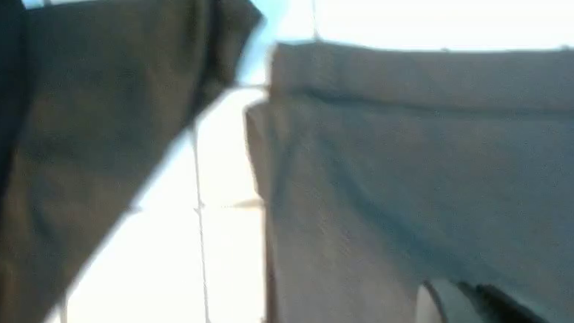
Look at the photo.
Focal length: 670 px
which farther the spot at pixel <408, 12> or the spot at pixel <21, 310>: spot at pixel <408, 12>
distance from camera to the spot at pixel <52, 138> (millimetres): 202
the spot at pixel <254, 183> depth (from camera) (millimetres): 221
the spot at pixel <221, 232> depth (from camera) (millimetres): 219
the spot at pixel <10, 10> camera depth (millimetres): 199
